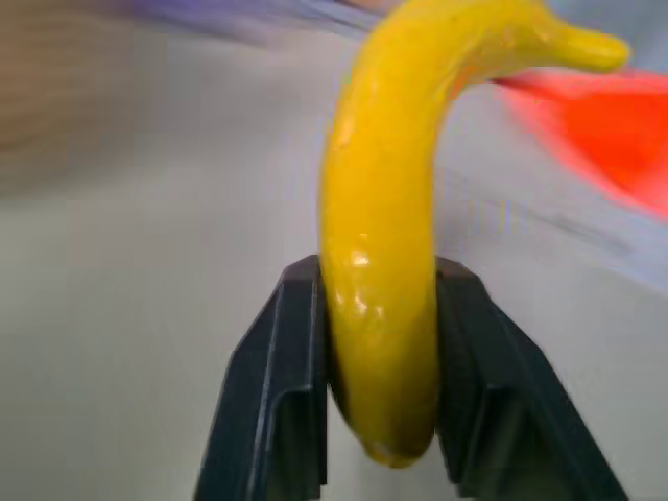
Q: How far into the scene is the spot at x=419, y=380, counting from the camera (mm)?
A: 66 mm
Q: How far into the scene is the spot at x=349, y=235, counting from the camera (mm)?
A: 69 mm
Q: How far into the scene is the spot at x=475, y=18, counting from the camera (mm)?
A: 84 mm
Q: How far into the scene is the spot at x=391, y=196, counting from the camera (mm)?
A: 69 mm
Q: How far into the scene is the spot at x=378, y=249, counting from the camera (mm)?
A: 67 mm
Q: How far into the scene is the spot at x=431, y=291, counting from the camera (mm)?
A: 69 mm
